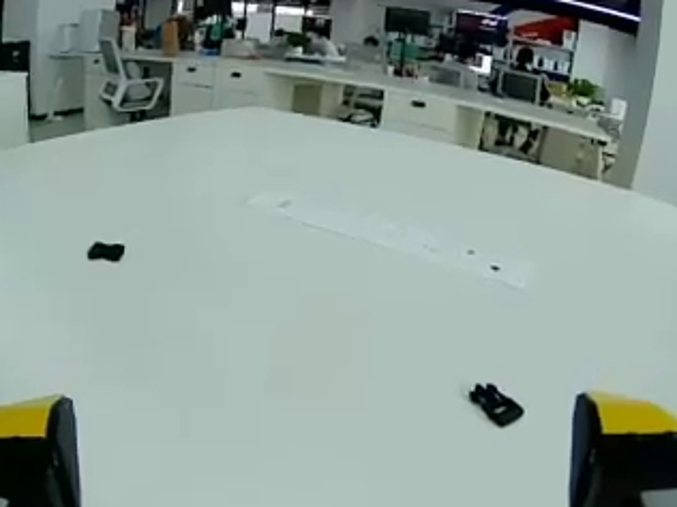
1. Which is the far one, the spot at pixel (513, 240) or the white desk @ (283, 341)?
The spot at pixel (513, 240).
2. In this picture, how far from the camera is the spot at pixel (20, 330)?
22.8 cm.
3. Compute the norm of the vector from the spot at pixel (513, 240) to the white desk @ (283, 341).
29.0 cm.
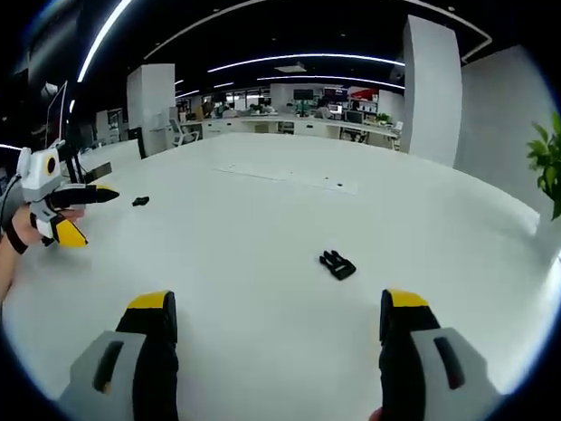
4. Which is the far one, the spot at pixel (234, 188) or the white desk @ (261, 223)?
The spot at pixel (234, 188).
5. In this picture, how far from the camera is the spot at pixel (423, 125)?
146.8 cm.
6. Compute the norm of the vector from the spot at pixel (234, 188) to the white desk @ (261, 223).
10.6 cm.
